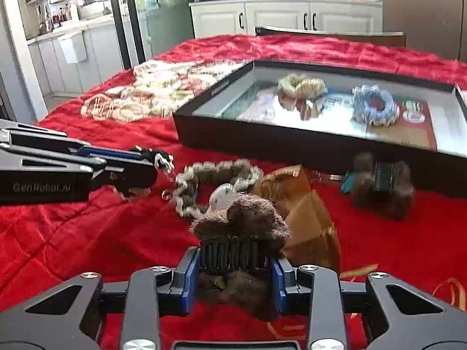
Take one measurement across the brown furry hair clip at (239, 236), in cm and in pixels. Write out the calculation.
Actual size ≈ 4.4 cm
Edges: (225, 303), (248, 194)
Apparent size = √((248 − 225)² + (303 − 194)²) = 111 px
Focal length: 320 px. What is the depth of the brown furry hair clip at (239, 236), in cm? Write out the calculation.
Depth = focal length × actual size / apparent size = 320 × 4.4 / 111 = 12.7 cm
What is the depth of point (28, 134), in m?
0.192
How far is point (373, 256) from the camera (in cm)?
20.2
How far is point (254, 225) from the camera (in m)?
0.125
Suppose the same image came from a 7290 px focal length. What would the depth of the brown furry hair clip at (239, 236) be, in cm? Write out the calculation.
Depth = focal length × actual size / apparent size = 7290 × 4.4 / 111 = 289.0 cm
